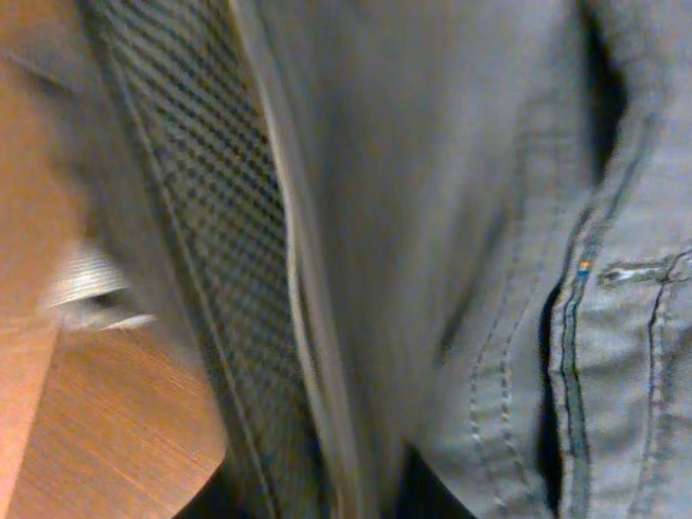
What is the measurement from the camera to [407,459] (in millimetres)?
69

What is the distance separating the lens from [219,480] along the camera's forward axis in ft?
0.20

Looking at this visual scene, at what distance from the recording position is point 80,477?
1.139ft

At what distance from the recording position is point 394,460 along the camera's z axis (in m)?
0.07

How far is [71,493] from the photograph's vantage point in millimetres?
349

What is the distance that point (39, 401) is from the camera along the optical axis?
14.39 inches

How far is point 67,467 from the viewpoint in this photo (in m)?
0.35

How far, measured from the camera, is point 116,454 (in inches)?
13.23

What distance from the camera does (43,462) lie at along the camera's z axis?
36.1cm
